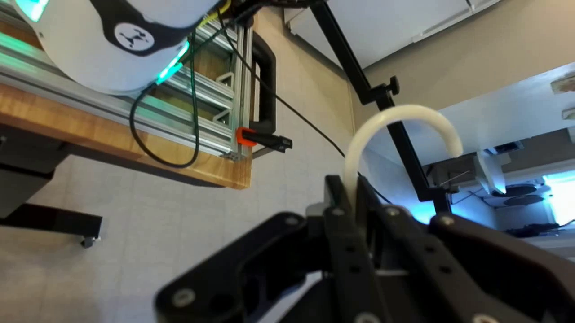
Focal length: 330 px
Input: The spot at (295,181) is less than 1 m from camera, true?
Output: Nope.
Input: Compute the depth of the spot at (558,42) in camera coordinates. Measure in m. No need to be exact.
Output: 2.10
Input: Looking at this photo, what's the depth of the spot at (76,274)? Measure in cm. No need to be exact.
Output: 114
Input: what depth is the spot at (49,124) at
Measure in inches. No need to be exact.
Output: 15
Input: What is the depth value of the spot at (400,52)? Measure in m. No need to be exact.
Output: 2.97
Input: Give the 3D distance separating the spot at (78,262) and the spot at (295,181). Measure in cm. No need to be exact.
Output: 127
